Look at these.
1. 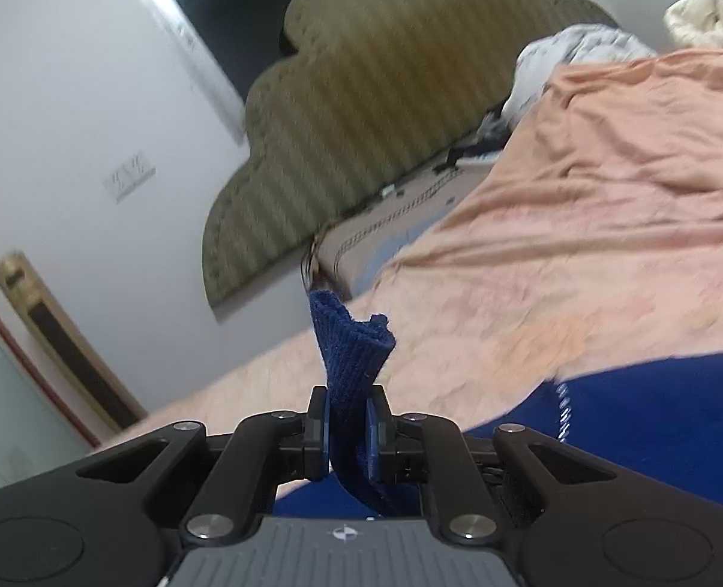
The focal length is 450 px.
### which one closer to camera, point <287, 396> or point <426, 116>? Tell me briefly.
Should be point <287, 396>.

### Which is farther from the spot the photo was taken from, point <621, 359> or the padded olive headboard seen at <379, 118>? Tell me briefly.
The padded olive headboard seen at <379, 118> is farther.

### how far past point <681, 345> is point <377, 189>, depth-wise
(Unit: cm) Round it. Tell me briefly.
Point <377, 189> is 120 cm farther back.

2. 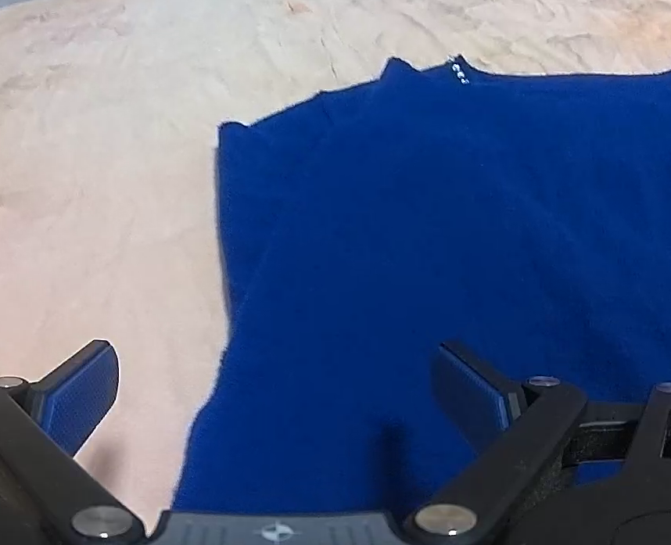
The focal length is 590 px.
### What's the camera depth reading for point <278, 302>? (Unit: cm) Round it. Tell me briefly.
It's roughly 22 cm from the lens.

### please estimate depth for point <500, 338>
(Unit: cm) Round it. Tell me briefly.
Estimated at 21 cm.

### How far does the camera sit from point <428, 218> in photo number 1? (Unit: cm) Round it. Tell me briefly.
That's 99 cm.

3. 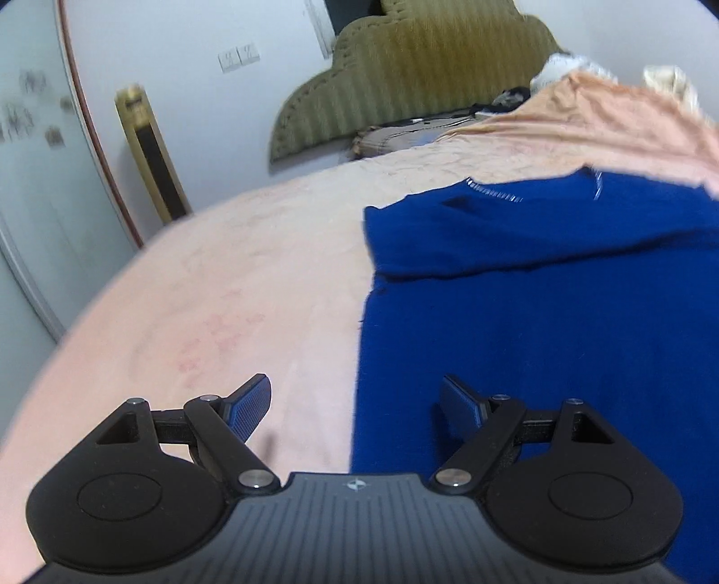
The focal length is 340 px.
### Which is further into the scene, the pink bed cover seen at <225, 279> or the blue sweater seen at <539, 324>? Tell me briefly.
The pink bed cover is deeper.

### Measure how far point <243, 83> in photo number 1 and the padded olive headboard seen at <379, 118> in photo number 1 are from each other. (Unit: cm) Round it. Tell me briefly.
Looks like 48 cm.

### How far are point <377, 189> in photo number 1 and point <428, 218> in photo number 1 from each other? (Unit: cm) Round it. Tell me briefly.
That's roughly 51 cm.

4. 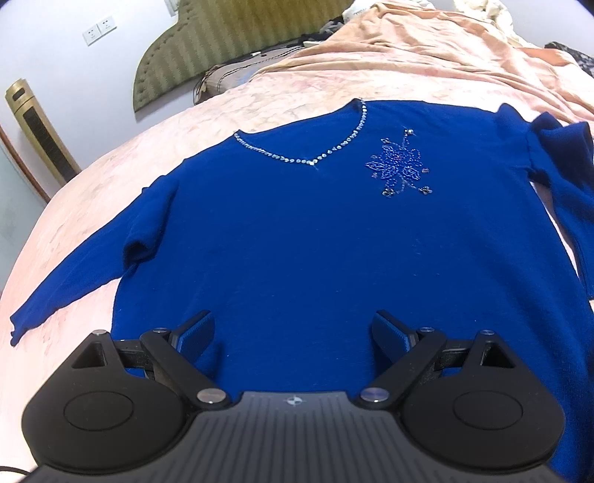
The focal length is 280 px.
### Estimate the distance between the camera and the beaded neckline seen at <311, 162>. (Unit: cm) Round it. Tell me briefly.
The beaded neckline seen at <311, 162> sits about 29 cm away.

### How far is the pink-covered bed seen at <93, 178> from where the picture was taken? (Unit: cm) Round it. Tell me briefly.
Approximately 52 cm.

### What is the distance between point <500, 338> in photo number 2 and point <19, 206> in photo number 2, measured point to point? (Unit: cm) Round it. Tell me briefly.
Somewhere around 26 cm.

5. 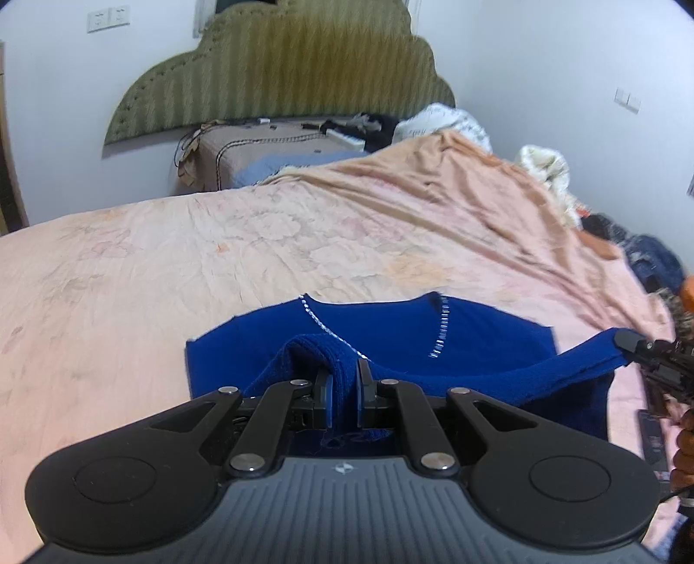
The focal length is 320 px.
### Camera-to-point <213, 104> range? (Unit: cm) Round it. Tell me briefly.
Roughly 109 cm.

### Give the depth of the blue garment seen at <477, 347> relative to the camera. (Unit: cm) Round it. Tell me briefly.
It's roughly 38 cm from the lens.

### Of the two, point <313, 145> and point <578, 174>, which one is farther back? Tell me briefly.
Point <578, 174>.

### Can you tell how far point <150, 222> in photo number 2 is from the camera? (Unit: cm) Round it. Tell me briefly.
The camera is 28 cm from point <150, 222> in photo number 2.

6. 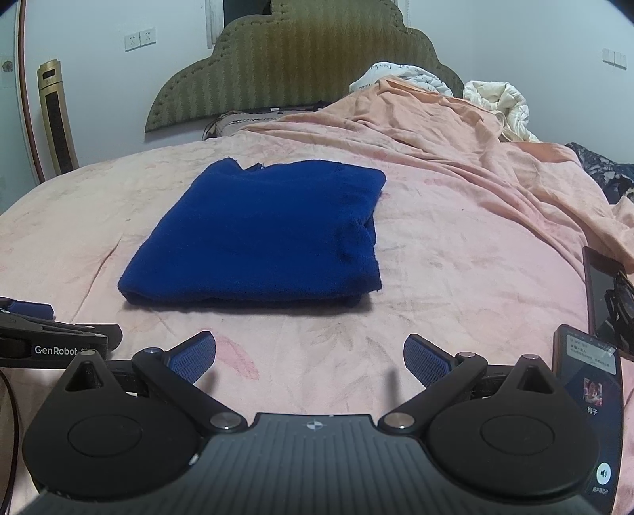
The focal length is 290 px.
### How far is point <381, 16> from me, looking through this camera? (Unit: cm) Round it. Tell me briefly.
Its depth is about 124 cm.

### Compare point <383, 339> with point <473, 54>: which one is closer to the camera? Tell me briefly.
Should be point <383, 339>.

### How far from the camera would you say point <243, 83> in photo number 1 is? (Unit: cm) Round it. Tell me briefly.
136 cm, roughly.

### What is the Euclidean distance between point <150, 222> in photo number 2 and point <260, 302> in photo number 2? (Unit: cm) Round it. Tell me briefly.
Around 9 cm.

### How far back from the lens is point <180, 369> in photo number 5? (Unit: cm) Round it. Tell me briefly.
The camera is 30 cm from point <180, 369> in photo number 5.

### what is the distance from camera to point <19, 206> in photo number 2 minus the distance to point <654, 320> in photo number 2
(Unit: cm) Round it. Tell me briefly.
9 cm farther.

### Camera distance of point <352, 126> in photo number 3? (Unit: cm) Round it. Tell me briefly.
135 cm, roughly.

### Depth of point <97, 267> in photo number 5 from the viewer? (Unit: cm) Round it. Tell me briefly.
38 cm, roughly.

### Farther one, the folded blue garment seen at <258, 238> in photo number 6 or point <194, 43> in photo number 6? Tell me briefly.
Point <194, 43> in photo number 6 is deeper.

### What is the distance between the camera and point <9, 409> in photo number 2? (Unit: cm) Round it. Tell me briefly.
About 8 cm.

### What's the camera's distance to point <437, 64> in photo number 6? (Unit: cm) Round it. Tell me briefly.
Estimated at 151 cm.

